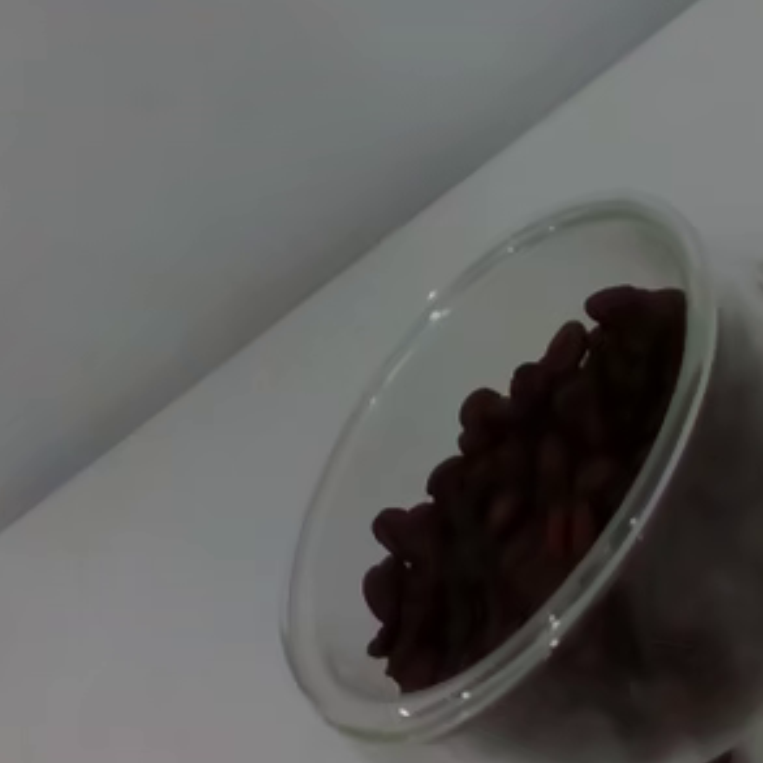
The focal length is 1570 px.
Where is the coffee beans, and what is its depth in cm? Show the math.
Location: (524, 470)
Edge pixels: (385, 662), (665, 292)
Apparent size = sqrt((665 - 385)**2 + (662 - 292)**2) = 464 px
Real size ~ 6.7 cm
Depth = focal length * real size / apparent size = 1570 * 6.7 / 464 = 22.7 cm
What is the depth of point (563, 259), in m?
0.236
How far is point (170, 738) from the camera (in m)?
0.400
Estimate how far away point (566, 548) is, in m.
0.215
